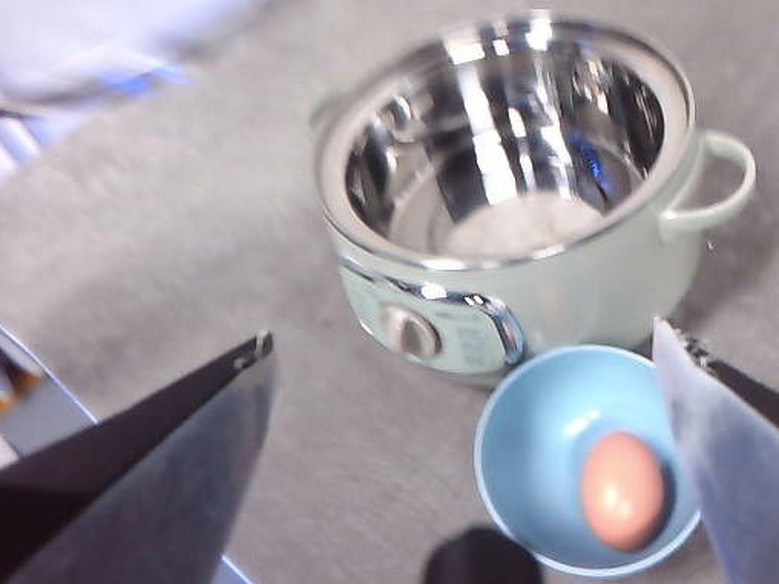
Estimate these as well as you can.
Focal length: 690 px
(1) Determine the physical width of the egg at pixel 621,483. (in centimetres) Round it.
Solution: 4
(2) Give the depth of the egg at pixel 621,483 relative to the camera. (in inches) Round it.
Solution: 14
